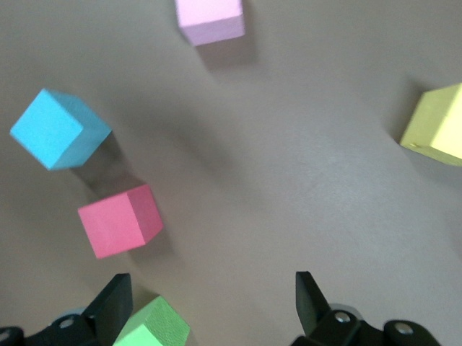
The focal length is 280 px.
If the pink cube located at (206, 21) were turned to face toward the light blue block located at (58, 129), which way would it face in the image, right or left?
Answer: Left
Does moving the pink cube located at (206, 21) a short way to the left in the image take it farther from the light blue block located at (58, 129)?
Answer: No
